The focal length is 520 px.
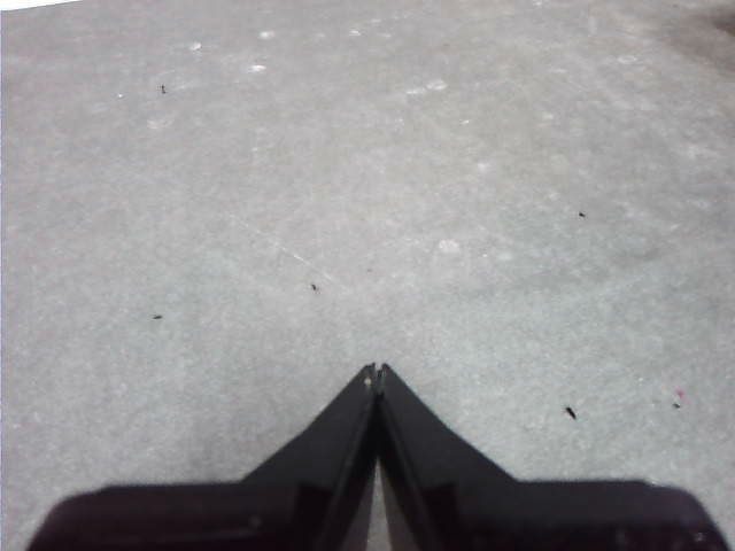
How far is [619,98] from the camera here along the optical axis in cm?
36.3

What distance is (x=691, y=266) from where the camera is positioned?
24.4 centimetres

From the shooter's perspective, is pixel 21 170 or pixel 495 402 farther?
pixel 21 170

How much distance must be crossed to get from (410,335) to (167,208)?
0.165m

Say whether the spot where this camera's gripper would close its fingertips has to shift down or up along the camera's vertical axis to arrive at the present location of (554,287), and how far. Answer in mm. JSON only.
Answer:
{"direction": "up", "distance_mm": 22}

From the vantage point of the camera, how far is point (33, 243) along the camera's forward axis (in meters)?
0.279

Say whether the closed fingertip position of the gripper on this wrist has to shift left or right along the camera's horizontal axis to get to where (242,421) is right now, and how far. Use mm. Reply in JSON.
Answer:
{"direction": "left", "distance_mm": 50}

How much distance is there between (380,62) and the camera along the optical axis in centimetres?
42.4

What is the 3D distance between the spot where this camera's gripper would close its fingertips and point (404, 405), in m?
0.028

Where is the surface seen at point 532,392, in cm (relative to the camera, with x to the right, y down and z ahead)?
(6.0, 4.4, 20.1)

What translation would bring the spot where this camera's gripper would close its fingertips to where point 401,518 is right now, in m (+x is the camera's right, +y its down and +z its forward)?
(0.005, 0.016, -0.040)

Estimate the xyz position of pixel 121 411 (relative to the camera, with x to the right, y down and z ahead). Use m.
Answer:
(-0.099, 0.052, 0.203)

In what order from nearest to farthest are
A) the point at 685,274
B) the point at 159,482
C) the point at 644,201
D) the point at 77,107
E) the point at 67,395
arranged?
the point at 159,482, the point at 67,395, the point at 685,274, the point at 644,201, the point at 77,107

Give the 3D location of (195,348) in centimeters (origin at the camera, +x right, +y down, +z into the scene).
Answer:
(-7.7, 3.1, 22.3)

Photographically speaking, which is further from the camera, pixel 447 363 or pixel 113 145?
pixel 113 145

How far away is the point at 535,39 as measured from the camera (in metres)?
0.442

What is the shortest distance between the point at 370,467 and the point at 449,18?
18.62 inches

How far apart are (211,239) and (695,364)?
0.229 metres

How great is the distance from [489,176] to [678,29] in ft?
0.917

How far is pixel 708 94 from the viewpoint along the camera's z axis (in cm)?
35.9

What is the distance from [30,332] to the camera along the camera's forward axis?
0.770ft

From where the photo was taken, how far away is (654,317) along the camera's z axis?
0.224 metres

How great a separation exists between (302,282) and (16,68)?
1.297 feet

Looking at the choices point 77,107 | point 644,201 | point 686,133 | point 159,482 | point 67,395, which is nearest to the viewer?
point 159,482

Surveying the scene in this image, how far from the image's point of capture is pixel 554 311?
22.9cm

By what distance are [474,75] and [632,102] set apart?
114mm
